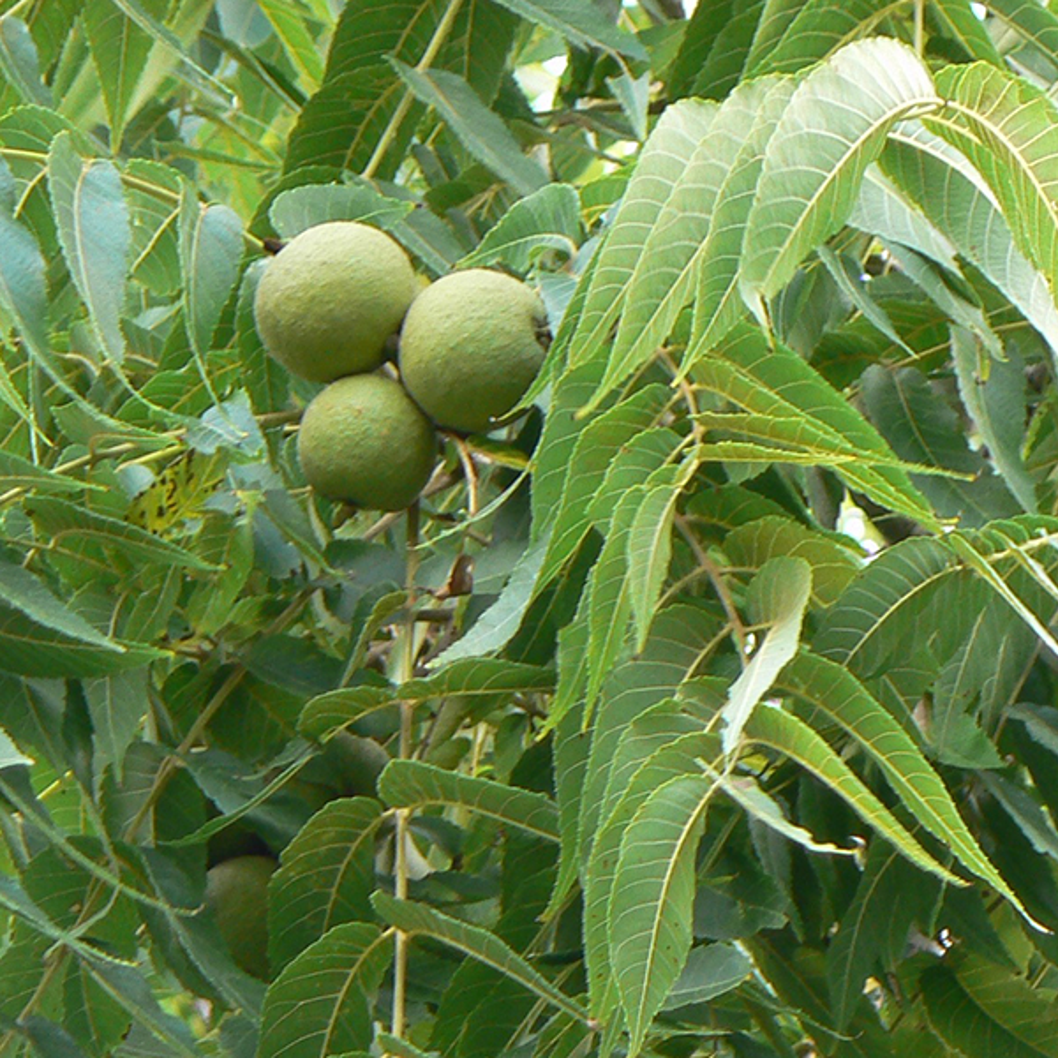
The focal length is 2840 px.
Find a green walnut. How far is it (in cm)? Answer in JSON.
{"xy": [334, 300], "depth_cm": 91.6}
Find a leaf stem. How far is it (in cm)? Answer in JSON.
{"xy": [401, 753], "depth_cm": 95.7}
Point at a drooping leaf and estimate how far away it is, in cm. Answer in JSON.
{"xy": [656, 898], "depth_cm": 73.7}
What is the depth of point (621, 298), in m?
0.749
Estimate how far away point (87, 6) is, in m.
1.020
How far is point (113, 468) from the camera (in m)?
0.998
